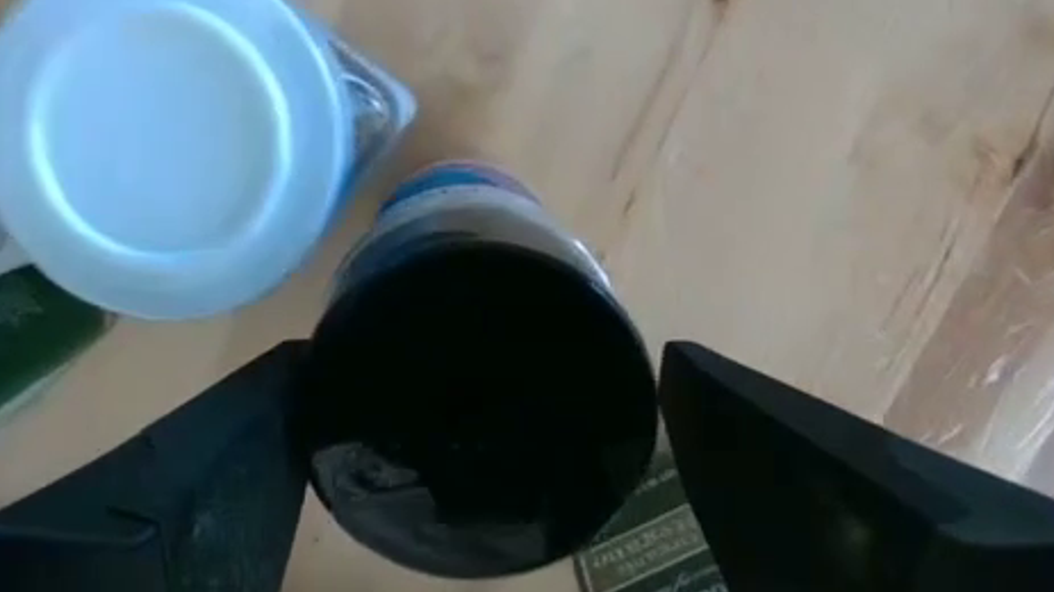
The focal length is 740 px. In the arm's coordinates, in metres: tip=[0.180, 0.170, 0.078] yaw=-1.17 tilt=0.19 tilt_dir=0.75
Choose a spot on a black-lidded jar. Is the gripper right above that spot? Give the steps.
Black-lidded jar: at (476, 399)
Going straight down, the gripper lands at: (495, 369)
Error right in the image ≈ -0.003 m
Error up in the image ≈ 0.002 m
Image right, in the arm's axes = (cos(yaw), sin(yaw)) = (cos(-1.17), sin(-1.17)) = (0.390, -0.921)
Image up, in the arm's axes = (-sin(yaw), cos(yaw)) = (0.921, 0.390)
Move = error right × image right + error up × image up = -0.003 × (0.390, -0.921) + 0.002 × (0.921, 0.390) = (0.001, 0.004) m
Goal = tip + move = (0.180, 0.170) + (0.001, 0.004) = (0.181, 0.174) m
Length of the move = √(0.001² + 0.004²) = 0.004 m
Lined up (within 0.02 m)? 0.004 < 0.02, so yes
